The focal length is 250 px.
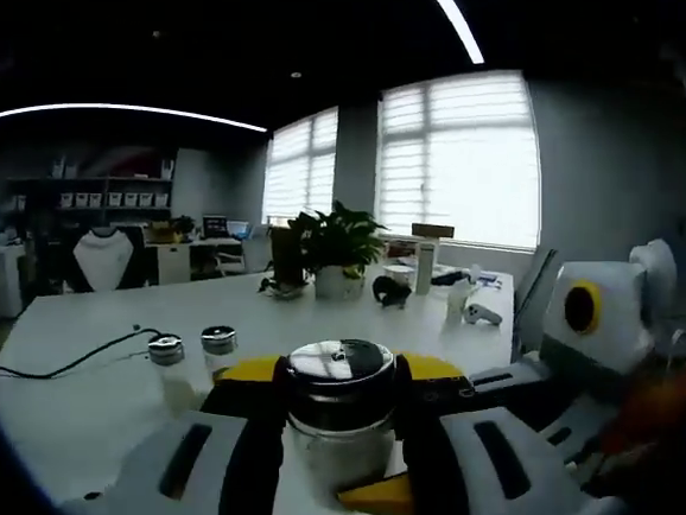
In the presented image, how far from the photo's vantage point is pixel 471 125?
6.285 feet

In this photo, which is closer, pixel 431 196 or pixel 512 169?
pixel 512 169

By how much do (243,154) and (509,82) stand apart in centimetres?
483.1

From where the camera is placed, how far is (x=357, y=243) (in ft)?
3.018

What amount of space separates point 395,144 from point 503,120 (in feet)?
3.985

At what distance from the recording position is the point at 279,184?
3914 millimetres

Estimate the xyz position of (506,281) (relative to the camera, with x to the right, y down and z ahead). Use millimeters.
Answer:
(987, 157, 1281)

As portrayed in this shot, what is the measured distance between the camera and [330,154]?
3141mm

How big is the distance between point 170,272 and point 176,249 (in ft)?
0.844

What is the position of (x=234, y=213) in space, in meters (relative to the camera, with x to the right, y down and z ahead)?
(-2.312, -0.930, 4.914)

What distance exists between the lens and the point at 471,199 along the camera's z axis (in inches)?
80.11

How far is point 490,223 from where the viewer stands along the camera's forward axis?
194.4 cm

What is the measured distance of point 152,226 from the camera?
2293 mm

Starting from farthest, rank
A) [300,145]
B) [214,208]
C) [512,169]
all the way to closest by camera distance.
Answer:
[214,208] > [300,145] > [512,169]

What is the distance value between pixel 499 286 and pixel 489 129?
61.80 inches

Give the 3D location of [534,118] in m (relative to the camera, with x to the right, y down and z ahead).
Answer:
(1.682, -1.194, 1.442)

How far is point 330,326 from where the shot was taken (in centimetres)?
68.2

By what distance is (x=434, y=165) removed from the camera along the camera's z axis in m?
2.237

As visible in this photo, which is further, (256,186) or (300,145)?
(256,186)

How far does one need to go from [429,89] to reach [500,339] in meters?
2.616

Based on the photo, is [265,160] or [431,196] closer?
[431,196]

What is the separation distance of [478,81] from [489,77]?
129 mm

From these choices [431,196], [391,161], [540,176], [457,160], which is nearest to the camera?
[540,176]
